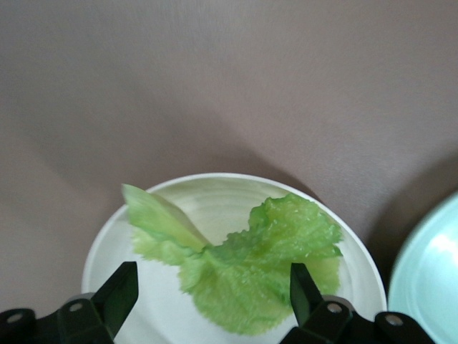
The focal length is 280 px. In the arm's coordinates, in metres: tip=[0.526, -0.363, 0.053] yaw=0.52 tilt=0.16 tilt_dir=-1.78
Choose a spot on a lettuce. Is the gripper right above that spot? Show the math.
Lettuce: pixel (258, 264)
Going straight down, the gripper lands at: (216, 269)
Gap right in the picture ~ 0.026 m
Gap up in the picture ~ 0.008 m
Picture right, in the arm's axes = (cos(yaw), sin(yaw)) = (cos(0.52), sin(0.52)) = (0.868, 0.497)
Picture up, in the arm's axes = (-sin(yaw), cos(yaw)) = (-0.497, 0.868)
Move = gap right * picture right + gap up * picture up = 0.026 * (0.868, 0.497) + 0.008 * (-0.497, 0.868) = (0.019, 0.020) m
Goal = tip + move = (0.526, -0.363) + (0.019, 0.020) = (0.545, -0.343) m
Length of the move = sqrt(0.019**2 + 0.020**2) = 0.028 m
Lined up (within 0.02 m)? 0.028 >= 0.02, so no
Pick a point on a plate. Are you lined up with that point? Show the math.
Plate: pixel (215, 193)
Going straight down, the gripper lands at: (216, 269)
Gap right in the picture ~ -0.004 m
Gap up in the picture ~ 0.041 m
Picture right, in the arm's axes = (cos(yaw), sin(yaw)) = (cos(0.52), sin(0.52)) = (0.868, 0.497)
Picture up, in the arm's axes = (-sin(yaw), cos(yaw)) = (-0.497, 0.868)
Move = gap right * picture right + gap up * picture up = -0.004 * (0.868, 0.497) + 0.041 * (-0.497, 0.868) = (-0.024, 0.034) m
Goal = tip + move = (0.526, -0.363) + (-0.024, 0.034) = (0.502, -0.329) m
Length of the move = sqrt((-0.024)**2 + 0.034**2) = 0.042 m
Lined up (within 0.02 m)? 0.042 >= 0.02, so no
